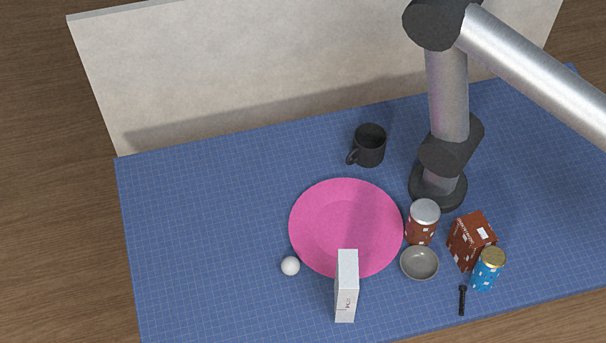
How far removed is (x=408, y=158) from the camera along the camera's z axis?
180.8 centimetres

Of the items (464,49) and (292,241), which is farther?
(292,241)

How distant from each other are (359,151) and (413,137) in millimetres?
174

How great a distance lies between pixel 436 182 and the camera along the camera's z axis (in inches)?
65.62

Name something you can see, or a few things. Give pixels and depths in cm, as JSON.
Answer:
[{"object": "bolt", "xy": [462, 299], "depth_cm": 159.8}, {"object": "box", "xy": [346, 285], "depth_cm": 142.9}]

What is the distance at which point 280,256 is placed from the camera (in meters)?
1.666

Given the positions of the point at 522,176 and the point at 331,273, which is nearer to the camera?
the point at 331,273

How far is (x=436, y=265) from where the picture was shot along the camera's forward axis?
5.370 feet

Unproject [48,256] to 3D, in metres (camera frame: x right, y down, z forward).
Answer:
(-0.866, 0.289, 2.505)

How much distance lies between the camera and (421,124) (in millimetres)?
1864

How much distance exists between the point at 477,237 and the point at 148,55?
0.863 meters

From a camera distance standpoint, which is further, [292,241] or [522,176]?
[522,176]

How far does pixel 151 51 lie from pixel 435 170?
28.23 inches

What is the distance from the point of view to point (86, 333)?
2.361 m

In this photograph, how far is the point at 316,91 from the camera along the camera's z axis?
2030 mm

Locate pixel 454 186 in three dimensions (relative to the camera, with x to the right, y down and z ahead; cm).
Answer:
(35.3, 3.6, 170.6)

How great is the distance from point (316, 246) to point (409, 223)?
8.67 inches

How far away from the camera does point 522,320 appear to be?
239.0cm
